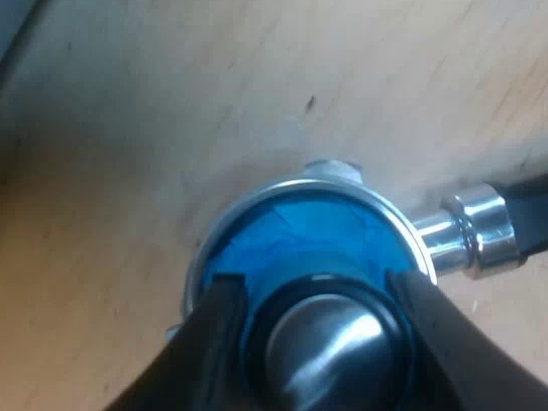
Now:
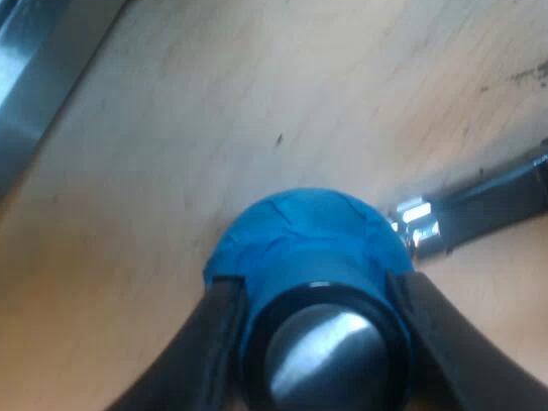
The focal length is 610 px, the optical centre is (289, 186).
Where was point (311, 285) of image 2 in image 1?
moved
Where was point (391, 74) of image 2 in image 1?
[461, 14]
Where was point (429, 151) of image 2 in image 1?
[506, 121]
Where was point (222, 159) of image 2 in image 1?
[234, 126]
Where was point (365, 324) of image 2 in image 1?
moved
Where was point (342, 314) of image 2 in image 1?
moved
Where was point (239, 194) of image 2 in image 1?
[256, 175]
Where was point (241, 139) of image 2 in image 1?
[260, 100]
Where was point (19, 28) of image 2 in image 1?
out of view
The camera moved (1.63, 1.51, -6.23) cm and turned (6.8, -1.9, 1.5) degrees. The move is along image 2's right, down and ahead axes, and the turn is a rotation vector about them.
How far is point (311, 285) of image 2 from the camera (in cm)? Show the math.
Match in image 1: it moved, so can't triangulate
Depth ≈ 8.9 cm
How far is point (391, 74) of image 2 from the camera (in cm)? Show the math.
Match in image 1: (461, 14)
Lens distortion: small
Without the rotation = (461, 14) rotated by (-6.8, 1.9, -1.5) degrees = (475, 84)
Shift in x = 475 − 391 = 84 px
Pixels from centre = 475 − 289 = 186 px
Depth = (focal length × move right − pixels from centre × move ahead) / shift = (610 × 1.63 − 186 × (-6.23)) / 84 = (994.3 − (-1158.78)) / 84 = 2153.08 / 84 = 25.6 cm
